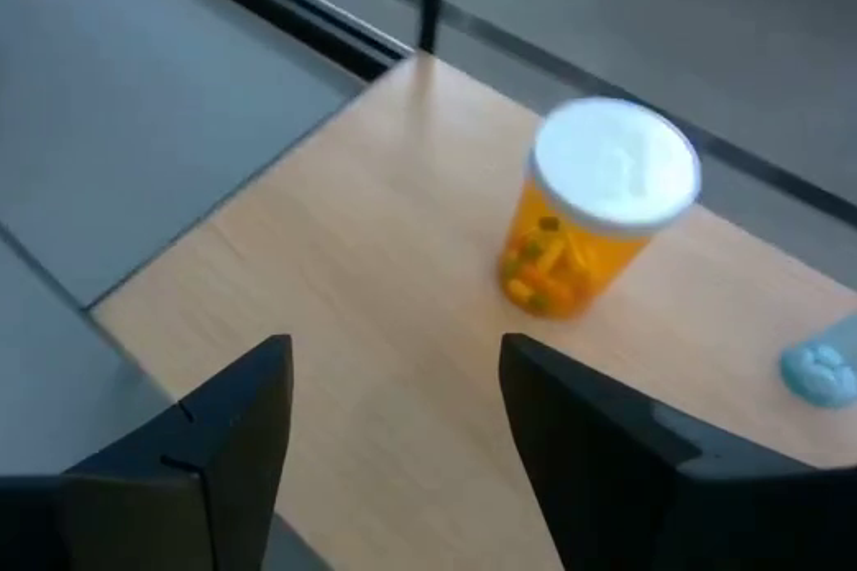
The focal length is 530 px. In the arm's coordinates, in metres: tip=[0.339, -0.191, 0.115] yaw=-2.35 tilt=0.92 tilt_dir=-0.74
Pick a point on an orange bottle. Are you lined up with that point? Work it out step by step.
Orange bottle: at (590, 210)
Spot straight below the gripper: (401, 451)
Offset right in the image ≈ 0.050 m
Offset up in the image ≈ 0.044 m
Image right, in the arm's axes = (cos(yaw), sin(yaw)) = (cos(-2.35), sin(-2.35)) = (-0.703, -0.711)
Image up, in the arm's axes = (-sin(yaw), cos(yaw)) = (0.711, -0.703)
Move = offset right * image right + offset up * image up = 0.050 * (-0.703, -0.711) + 0.044 * (0.711, -0.703) = (-0.004, -0.066) m
Goal = tip + move = (0.339, -0.191) + (-0.004, -0.066) = (0.335, -0.257) m
Distance to move = sqrt((-0.004)^2 + (-0.066)^2) = 0.066 m
Lined up (within 0.02 m)? 0.066 >= 0.02, so no
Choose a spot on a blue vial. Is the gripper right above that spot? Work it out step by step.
Blue vial: at (820, 371)
Spot straight below the gripper: (401, 451)
Offset right in the image ≈ 0.137 m
Offset up in the image ≈ 0.022 m
Image right, in the arm's axes = (cos(yaw), sin(yaw)) = (cos(-2.35), sin(-2.35)) = (-0.703, -0.711)
Image up, in the arm's axes = (-sin(yaw), cos(yaw)) = (0.711, -0.703)
Move = offset right * image right + offset up * image up = 0.137 * (-0.703, -0.711) + 0.022 * (0.711, -0.703) = (-0.081, -0.113) m
Goal = tip + move = (0.339, -0.191) + (-0.081, -0.113) = (0.258, -0.304) m
Distance to move = sqrt((-0.081)^2 + (-0.113)^2) = 0.139 m
Lined up (within 0.02 m)? 0.139 >= 0.02, so no
